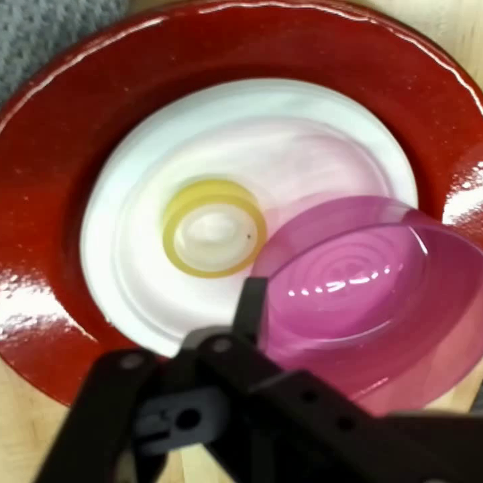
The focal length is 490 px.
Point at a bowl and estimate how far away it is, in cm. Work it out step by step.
Location: (377, 308)
Endpoints: (265, 245), (480, 356)
Size in pixels = √((480 − 265)² + (356 − 245)²) = 242 px
Actual size ≈ 11.8 cm
Depth = focal length × actual size / size in pixels = 490 × 11.8 / 242 = 23.9 cm
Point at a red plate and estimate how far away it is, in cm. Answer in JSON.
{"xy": [34, 182], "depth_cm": 19.3}
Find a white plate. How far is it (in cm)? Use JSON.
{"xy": [280, 100], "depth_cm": 18.9}
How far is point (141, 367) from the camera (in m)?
0.10
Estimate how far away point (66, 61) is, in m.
0.17
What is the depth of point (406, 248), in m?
0.25
